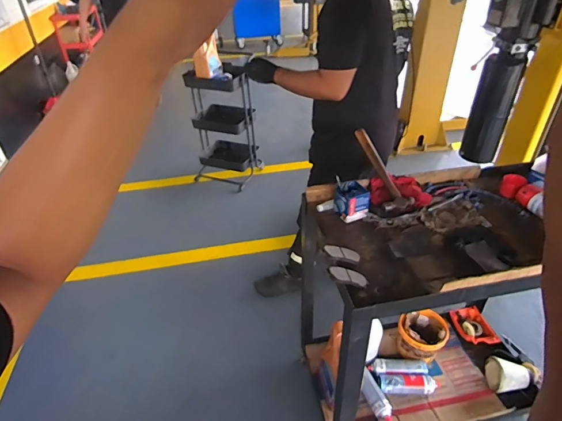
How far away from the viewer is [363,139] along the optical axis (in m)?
1.22

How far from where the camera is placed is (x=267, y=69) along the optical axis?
1.30 meters

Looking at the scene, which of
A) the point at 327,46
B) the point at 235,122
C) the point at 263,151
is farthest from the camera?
the point at 263,151

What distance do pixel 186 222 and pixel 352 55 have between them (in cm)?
176.7

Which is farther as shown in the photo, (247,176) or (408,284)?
(247,176)

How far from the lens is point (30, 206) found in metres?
0.31

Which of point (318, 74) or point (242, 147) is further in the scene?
point (242, 147)

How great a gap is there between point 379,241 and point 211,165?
174.2 cm

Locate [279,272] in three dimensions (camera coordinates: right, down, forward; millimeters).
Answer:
(-7, 294, 1800)

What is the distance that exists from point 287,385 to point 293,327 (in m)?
0.23

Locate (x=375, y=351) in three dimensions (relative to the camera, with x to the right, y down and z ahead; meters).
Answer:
(0.344, 0.514, 1.398)

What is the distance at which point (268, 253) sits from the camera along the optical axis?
2.02 m

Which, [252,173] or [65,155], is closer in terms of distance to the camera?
[65,155]

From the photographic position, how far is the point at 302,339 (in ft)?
5.12

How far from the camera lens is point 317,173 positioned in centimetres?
145.3

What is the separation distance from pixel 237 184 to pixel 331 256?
5.584 feet

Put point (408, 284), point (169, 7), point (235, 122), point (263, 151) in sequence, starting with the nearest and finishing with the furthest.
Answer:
point (169, 7), point (408, 284), point (235, 122), point (263, 151)

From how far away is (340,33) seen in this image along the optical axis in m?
1.14

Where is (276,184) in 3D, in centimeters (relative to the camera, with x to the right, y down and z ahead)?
(-3.2, -16.6, 248.3)

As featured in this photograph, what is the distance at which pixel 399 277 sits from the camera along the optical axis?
935 mm

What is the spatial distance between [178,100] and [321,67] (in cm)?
141.1

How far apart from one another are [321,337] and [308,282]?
30.0cm

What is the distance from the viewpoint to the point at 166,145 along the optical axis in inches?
98.15
